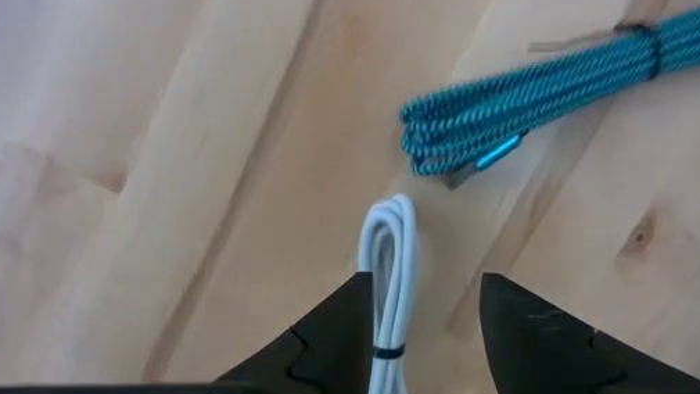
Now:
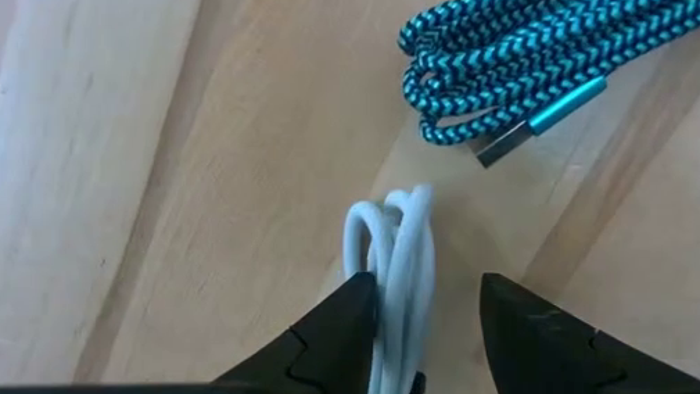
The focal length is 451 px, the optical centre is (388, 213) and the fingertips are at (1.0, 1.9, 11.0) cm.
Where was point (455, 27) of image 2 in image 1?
[432, 107]
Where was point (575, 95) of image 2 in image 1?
[503, 147]
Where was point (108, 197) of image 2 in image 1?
[205, 208]
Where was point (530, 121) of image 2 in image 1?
[476, 162]
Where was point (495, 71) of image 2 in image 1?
[455, 131]
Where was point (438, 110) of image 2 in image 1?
[421, 155]
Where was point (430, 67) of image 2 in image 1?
[417, 130]
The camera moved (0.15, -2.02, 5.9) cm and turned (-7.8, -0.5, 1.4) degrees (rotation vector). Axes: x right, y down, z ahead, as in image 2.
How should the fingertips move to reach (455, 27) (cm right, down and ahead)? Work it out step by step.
In image 1: (432, 107)
Lens distortion: small
Corrected for the turn = (432, 107) rotated by (7.8, 0.5, -1.4) degrees = (434, 38)
Parallax in x = 434 - 455 = -21 px
Pixels from centre = 434 - 388 = 46 px
Depth = (focal length · move right - pixels from centre · move ahead) / parallax = (451 · 0.15 - 46 · 5.9) / (-21) = (67.65 - 271.4) / (-21) = -203.75 / (-21) = 9.7 cm
Right of the camera = (x - centre x) · depth / focal length = (455 - 388) · 9.7 / 451 = 1.4 cm
Down from the camera = (y - centre y) · depth / focal length = (27 - 213) · 9.7 / 451 = -4.0 cm
From the fingertips = (right, down, depth) - fingertips = (1.4, -4.0, 9.7) - (1.0, 1.9, 11.0) = (0.4, -5.9, -1.3) cm
Between the fingers? no
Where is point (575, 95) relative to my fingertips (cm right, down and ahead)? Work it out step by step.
In image 1: (503, 147)
Lens distortion: small
Corrected for the turn = (503, 147) rotated by (7.8, 0.5, -1.4) degrees = (508, 79)
Parallax in x = 508 - 575 = -67 px
Pixels from centre = 508 - 388 = 120 px
Depth = (focal length · move right - pixels from centre · move ahead) / parallax = (451 · 0.15 - 120 · 5.9) / (-67) = (67.65 - 708) / (-67) = -640.35 / (-67) = 9.6 cm
Right of the camera = (x - centre x) · depth / focal length = (575 - 388) · 9.6 / 451 = 4.0 cm
Down from the camera = (y - centre y) · depth / focal length = (95 - 213) · 9.6 / 451 = -2.5 cm
From the fingertips = (right, down, depth) - fingertips = (4.0, -2.5, 9.6) - (1.0, 1.9, 11.0) = (3.0, -4.4, -1.4) cm
Between the fingers? no
